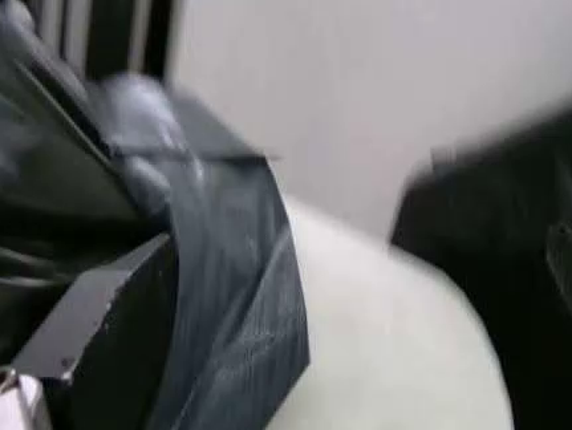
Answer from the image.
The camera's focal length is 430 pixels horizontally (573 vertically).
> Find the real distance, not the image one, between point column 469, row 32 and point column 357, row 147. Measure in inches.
6.3 inches
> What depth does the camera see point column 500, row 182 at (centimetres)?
33.4 centimetres
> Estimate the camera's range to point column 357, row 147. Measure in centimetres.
51.2 centimetres
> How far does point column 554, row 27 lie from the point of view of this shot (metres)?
0.339 metres
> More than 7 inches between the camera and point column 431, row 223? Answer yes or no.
yes
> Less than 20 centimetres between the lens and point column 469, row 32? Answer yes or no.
no
